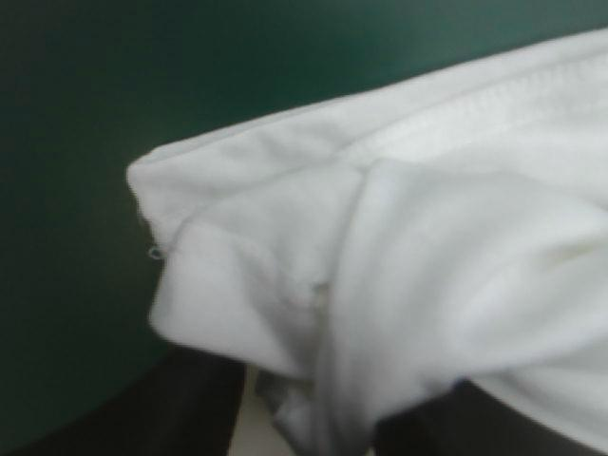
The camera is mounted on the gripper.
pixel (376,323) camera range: 0.099 m
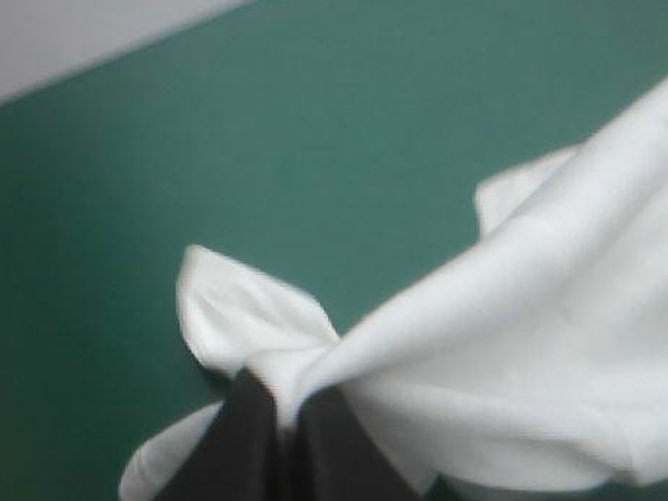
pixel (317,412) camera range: 0.099 m
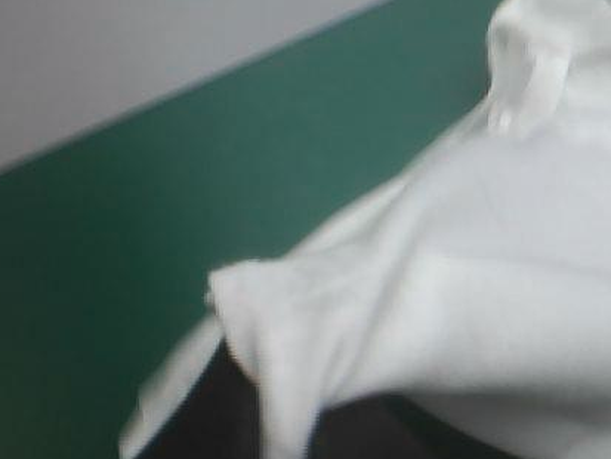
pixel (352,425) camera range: 0.085 m
